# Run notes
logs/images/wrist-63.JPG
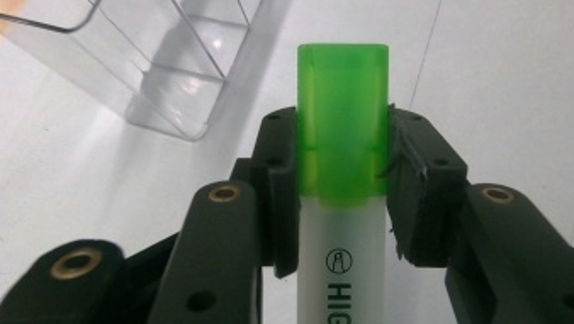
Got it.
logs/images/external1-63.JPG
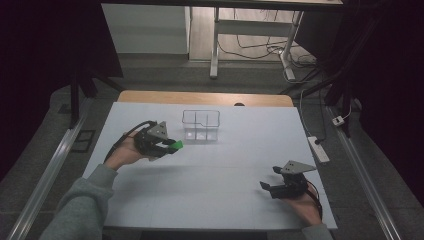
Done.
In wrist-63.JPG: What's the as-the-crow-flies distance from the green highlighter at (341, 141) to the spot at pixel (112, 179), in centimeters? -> 18.9
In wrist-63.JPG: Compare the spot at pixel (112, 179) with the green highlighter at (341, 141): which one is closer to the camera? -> green highlighter at (341, 141)
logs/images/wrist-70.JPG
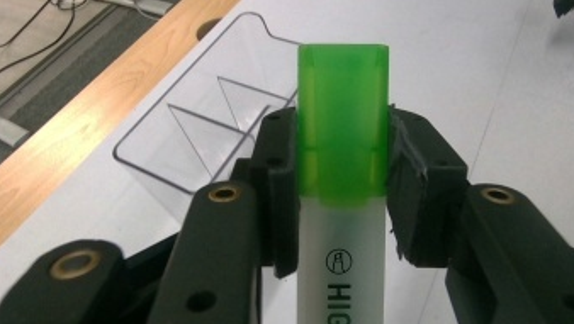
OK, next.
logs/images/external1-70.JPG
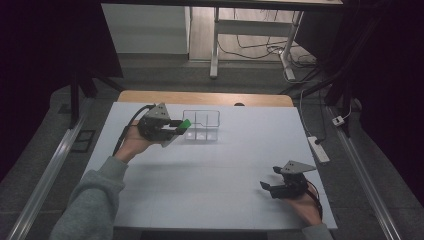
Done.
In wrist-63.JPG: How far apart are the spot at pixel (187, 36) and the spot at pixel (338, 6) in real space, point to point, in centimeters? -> 9.9
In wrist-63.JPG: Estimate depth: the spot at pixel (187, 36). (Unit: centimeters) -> 21.3
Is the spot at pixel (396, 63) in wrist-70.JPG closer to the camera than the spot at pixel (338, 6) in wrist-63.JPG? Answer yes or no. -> No.
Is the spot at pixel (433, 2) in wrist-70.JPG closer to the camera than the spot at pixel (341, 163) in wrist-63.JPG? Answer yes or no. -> No.
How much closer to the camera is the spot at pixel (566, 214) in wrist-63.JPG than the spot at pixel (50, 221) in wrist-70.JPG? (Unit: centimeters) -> 13.5
